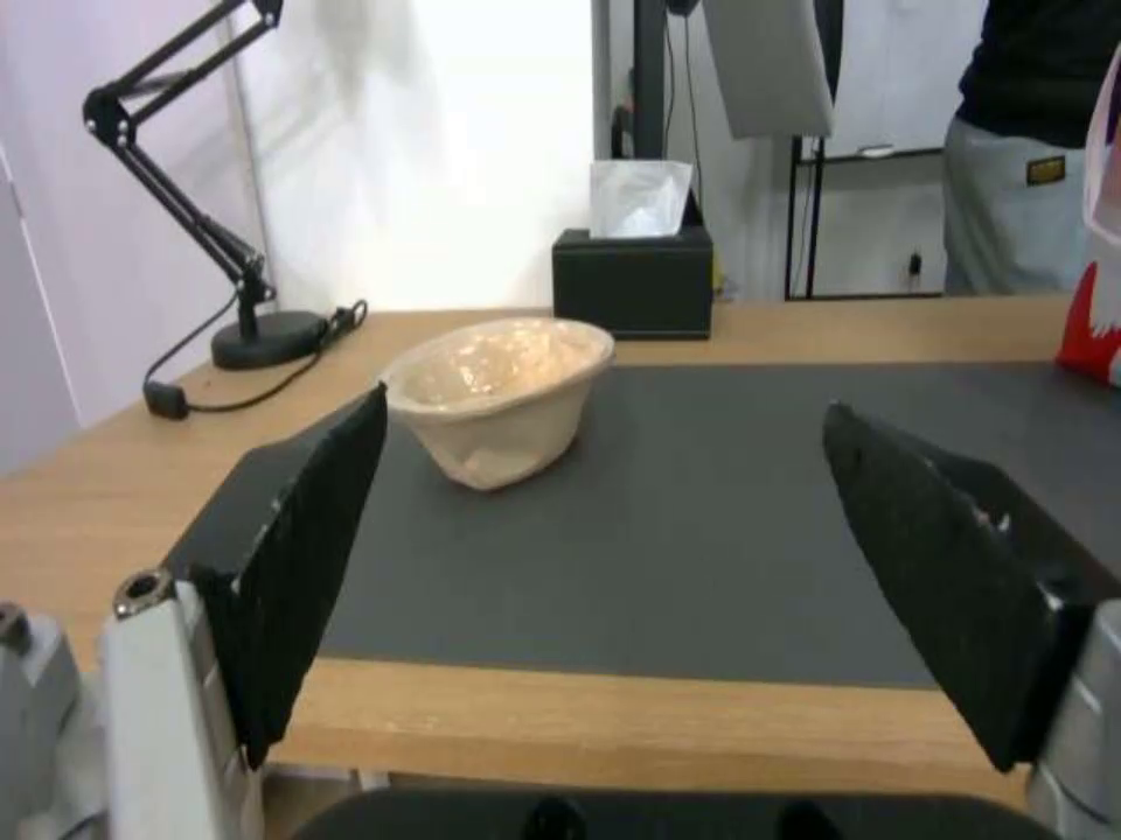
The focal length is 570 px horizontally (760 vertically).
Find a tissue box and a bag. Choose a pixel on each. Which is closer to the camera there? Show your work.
Tissue box: at (632, 287), depth ~ 71.8 cm
Bag: at (1092, 340), depth ~ 55.7 cm
Compare the depths: 55.7 < 71.8
Closer: bag
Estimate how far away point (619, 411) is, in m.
0.567
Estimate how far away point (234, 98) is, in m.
0.852
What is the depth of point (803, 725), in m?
0.279
